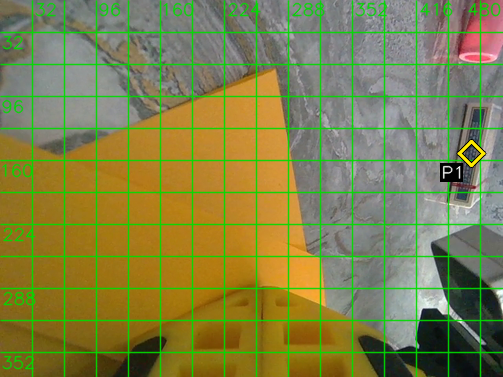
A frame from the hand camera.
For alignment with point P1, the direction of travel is right.
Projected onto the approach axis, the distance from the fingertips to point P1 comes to 18.0cm.
